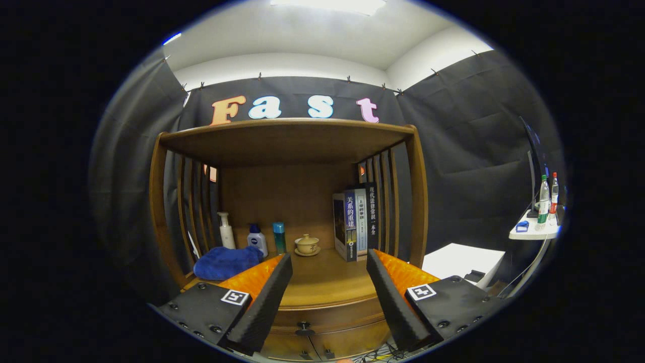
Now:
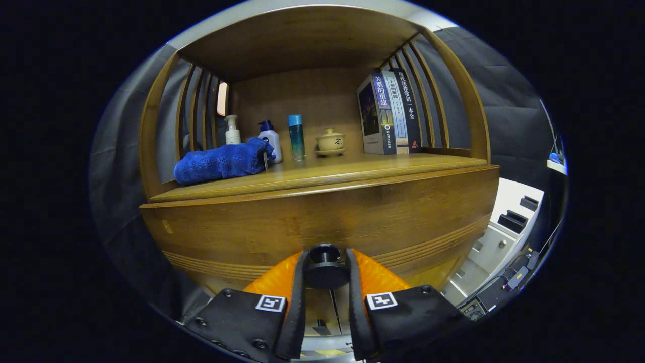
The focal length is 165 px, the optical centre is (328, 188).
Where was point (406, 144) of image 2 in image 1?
[365, 253]
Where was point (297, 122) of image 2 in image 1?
[280, 230]
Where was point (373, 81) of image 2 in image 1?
[345, 201]
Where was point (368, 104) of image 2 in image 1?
[339, 217]
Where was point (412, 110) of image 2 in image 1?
[374, 226]
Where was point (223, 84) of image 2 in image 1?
[213, 170]
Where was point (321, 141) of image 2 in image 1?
[300, 246]
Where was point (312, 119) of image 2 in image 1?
[292, 219]
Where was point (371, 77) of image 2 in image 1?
[344, 197]
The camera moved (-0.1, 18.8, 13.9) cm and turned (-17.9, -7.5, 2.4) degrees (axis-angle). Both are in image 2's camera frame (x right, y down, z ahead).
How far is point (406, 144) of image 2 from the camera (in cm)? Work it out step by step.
In image 1: (365, 253)
Lens distortion: too large to triangulate
Depth ≈ 33.6 cm
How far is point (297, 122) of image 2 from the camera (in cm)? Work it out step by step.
In image 1: (280, 230)
Lens distortion: too large to triangulate
Depth ≈ 38.8 cm
